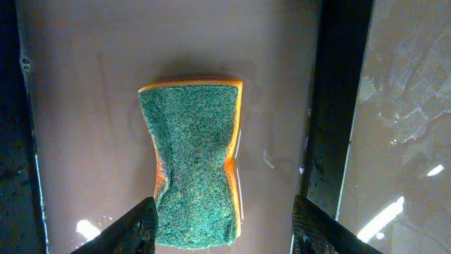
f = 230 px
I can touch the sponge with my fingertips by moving 0.7 inches left, 1.1 inches up and 1.6 inches forward.
